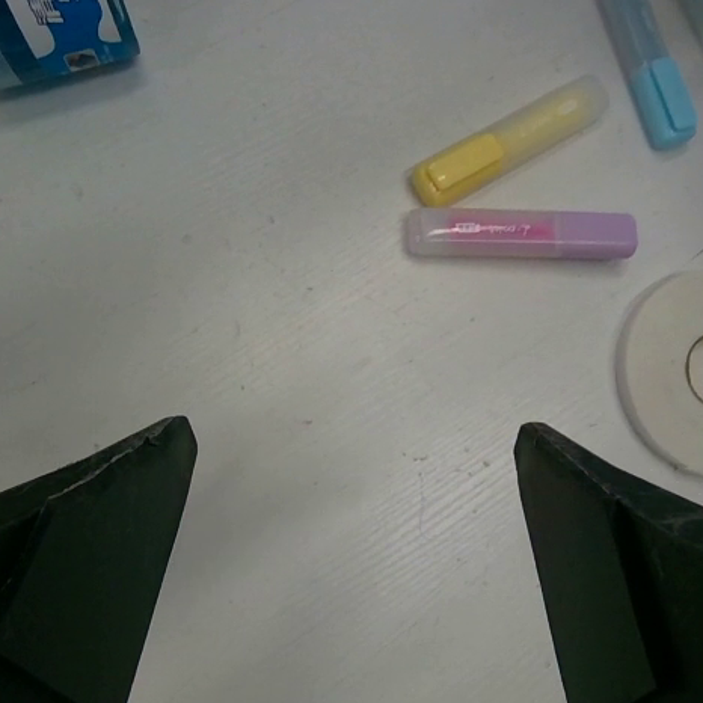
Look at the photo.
**Suppose the picture is rotated 270 degrees clockwise. Is the yellow highlighter at 509,142 then in the top or bottom half?**
top

**If the robot shifts sideways to the camera's left, does it go away from or toward the yellow highlighter at 509,142?**
away from

